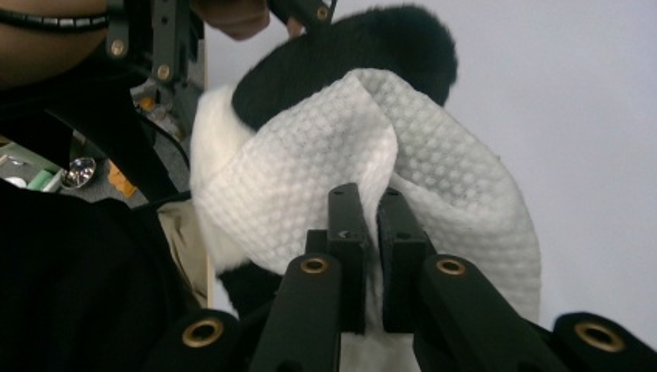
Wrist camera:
| range delta pixel (68, 225) minus pixel (84, 343) | 0.060 m. |
| range delta pixel (591, 99) minus pixel (385, 338) | 0.191 m. |
| range delta pixel (157, 259) minus pixel (447, 239) | 0.255 m. |
